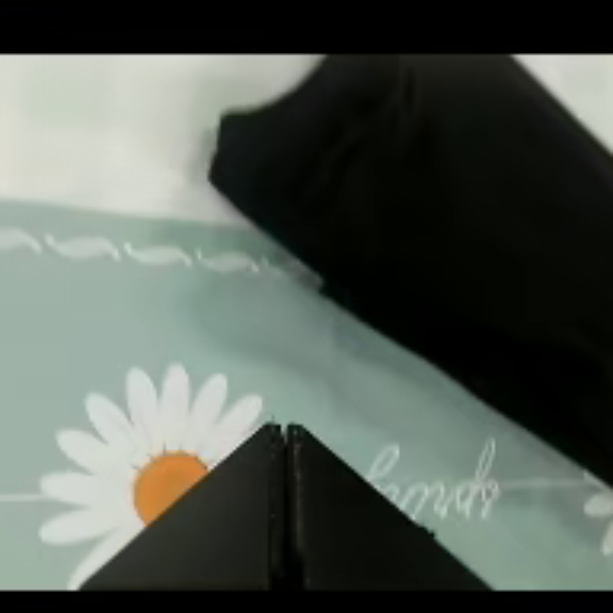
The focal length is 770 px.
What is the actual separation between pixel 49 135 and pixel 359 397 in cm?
19.6

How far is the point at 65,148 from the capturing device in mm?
349

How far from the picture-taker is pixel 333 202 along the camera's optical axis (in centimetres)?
40.1

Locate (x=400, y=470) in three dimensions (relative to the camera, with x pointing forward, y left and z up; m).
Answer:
(0.405, -0.050, -0.087)

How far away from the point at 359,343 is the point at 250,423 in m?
0.073

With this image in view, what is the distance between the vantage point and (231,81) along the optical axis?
38.9 centimetres

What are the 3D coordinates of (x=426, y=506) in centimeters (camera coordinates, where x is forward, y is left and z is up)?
(40.9, -6.4, -10.7)

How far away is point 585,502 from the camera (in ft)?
1.505

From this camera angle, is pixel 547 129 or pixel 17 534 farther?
pixel 547 129

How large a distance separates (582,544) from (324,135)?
28.4 centimetres

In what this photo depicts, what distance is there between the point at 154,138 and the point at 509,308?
21.9cm

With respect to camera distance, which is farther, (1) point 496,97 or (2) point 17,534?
(1) point 496,97

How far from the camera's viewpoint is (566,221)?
46.6cm

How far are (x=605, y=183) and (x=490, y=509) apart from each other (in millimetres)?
214

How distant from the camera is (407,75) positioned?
42.4 centimetres

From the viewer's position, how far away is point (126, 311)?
0.351m

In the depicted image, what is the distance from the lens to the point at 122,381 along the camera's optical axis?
346 mm

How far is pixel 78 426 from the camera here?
33.5cm

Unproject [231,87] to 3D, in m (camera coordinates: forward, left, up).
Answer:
(0.389, 0.038, 0.110)

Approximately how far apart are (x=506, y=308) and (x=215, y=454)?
0.625ft

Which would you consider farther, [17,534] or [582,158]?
[582,158]
